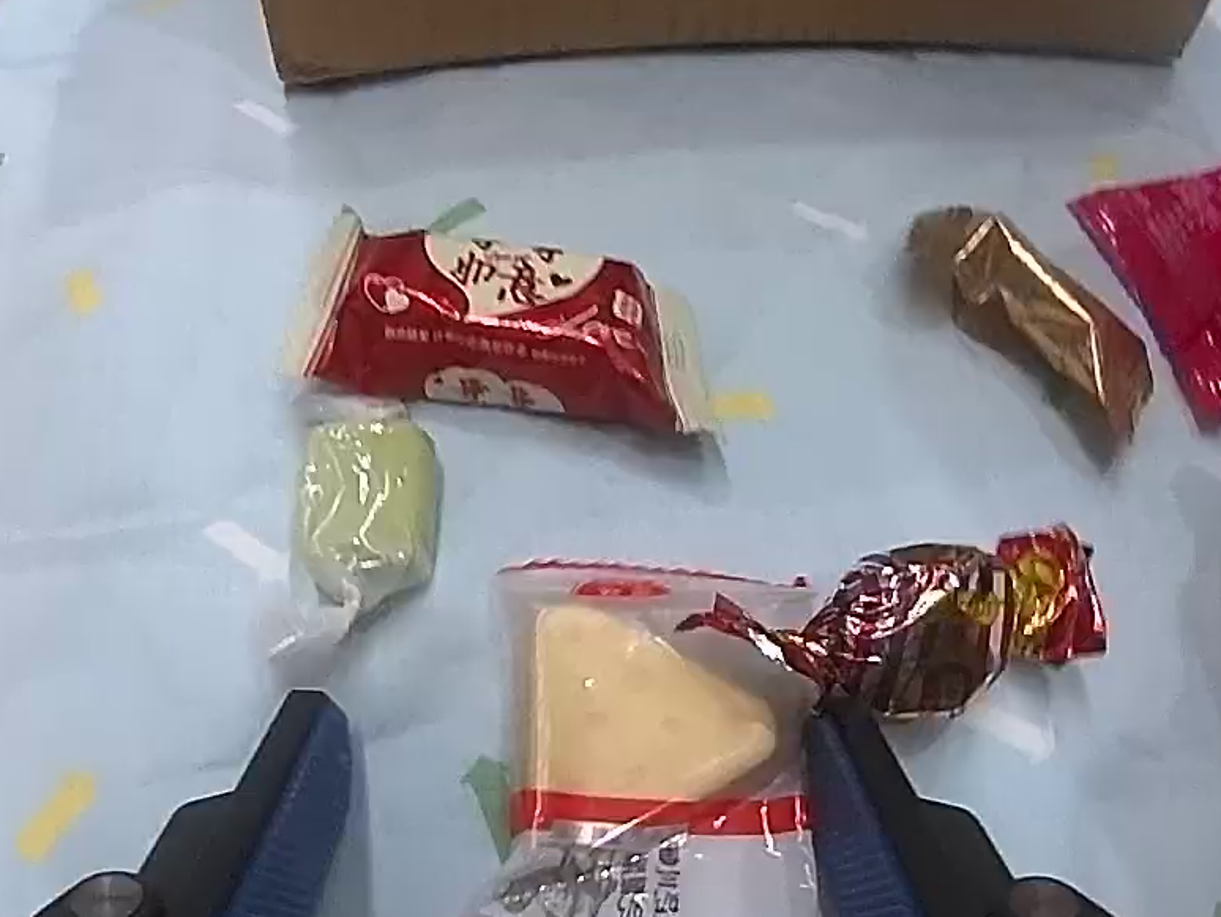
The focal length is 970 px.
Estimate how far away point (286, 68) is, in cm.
18.0
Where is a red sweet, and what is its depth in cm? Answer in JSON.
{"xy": [406, 318], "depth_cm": 13.8}
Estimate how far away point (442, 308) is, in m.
0.137
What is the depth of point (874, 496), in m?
0.144
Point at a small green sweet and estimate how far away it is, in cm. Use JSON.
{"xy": [369, 467], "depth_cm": 13.5}
